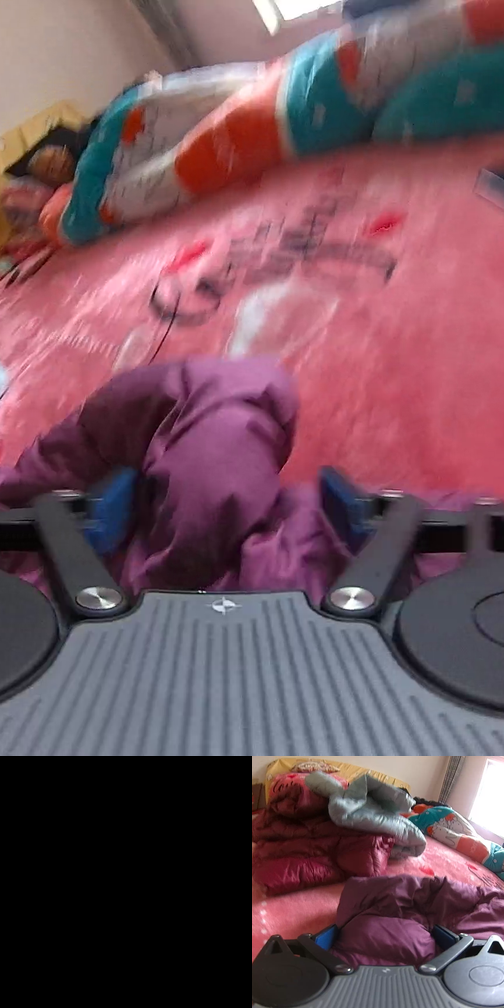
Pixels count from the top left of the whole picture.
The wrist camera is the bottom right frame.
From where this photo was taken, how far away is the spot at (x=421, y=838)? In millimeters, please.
It's roughly 351 millimeters from the lens.
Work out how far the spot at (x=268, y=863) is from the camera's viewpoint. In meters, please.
Looks like 0.17 meters.
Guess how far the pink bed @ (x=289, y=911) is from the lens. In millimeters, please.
The camera is 158 millimeters from the pink bed @ (x=289, y=911).
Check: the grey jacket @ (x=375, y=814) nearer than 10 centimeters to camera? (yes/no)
no
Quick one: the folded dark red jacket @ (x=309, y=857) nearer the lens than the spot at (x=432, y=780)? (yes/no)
yes
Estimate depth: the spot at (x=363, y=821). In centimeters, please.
It's about 23 centimeters away.
